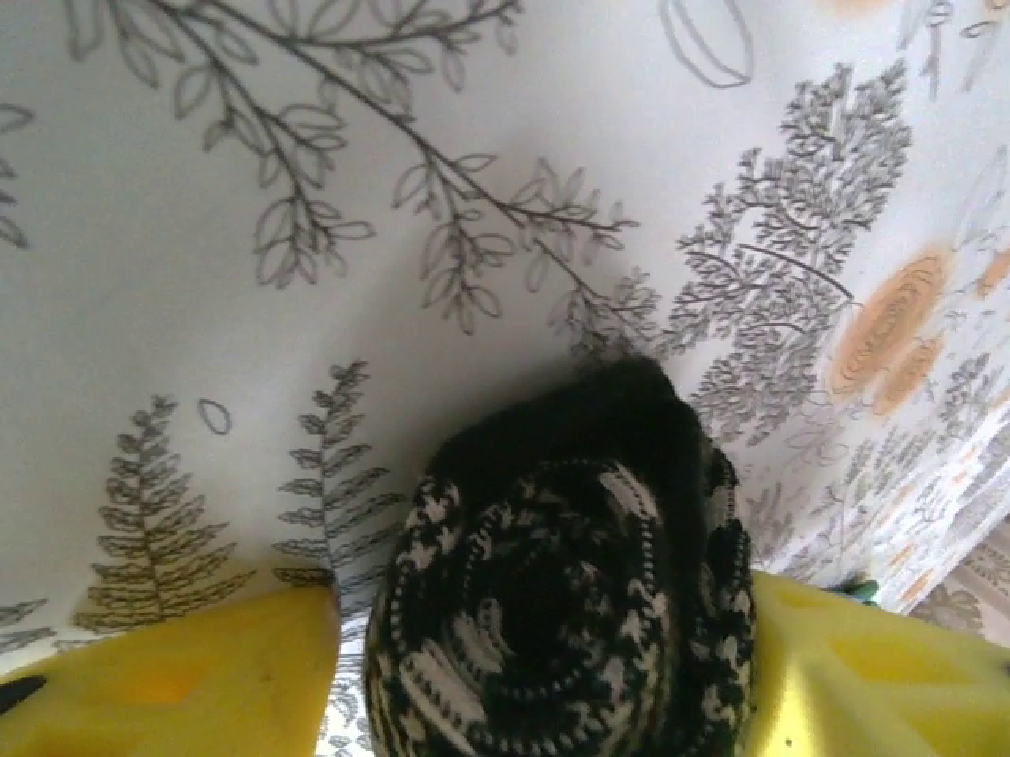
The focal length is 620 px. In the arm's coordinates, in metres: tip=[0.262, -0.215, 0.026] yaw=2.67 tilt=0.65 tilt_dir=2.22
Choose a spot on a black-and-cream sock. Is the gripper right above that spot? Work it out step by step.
Black-and-cream sock: pixel (553, 600)
Going straight down, the gripper lands at: (471, 537)
Gap right in the image ≈ -0.002 m
Gap up in the image ≈ 0.017 m (as if seen from straight overhead; perspective puts the point's pixel below the landing spot)
Image right, in the arm's axes = (cos(yaw), sin(yaw)) = (cos(2.67), sin(2.67)) = (-0.891, 0.454)
Image up, in the arm's axes = (-sin(yaw), cos(yaw)) = (-0.454, -0.891)
Move = gap right × image right + gap up × image up = -0.002 × (-0.891, 0.454) + 0.017 × (-0.454, -0.891) = (-0.006, -0.016) m
Goal = tip + move = (0.262, -0.215) + (-0.006, -0.016) = (0.256, -0.231) m
Distance to move = √((-0.006)² + (-0.016)²) = 0.017 m
Lined up (within 0.02 m)? 0.017 < 0.02, so yes
